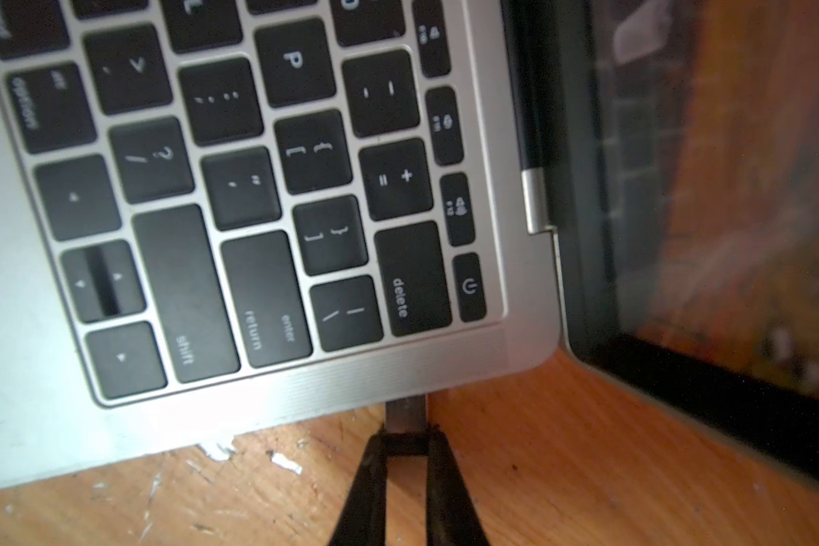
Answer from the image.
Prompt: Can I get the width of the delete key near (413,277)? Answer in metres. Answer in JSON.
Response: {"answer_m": 0.016}

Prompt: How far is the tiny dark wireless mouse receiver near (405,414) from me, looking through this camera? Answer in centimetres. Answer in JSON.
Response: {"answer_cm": 9.1}

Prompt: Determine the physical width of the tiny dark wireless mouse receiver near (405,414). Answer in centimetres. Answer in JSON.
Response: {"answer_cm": 1.2}

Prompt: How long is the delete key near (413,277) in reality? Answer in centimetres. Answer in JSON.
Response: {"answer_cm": 2.6}

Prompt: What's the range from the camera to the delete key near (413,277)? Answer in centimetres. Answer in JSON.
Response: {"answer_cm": 8.2}

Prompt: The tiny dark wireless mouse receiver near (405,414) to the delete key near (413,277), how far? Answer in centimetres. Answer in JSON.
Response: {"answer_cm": 3.8}

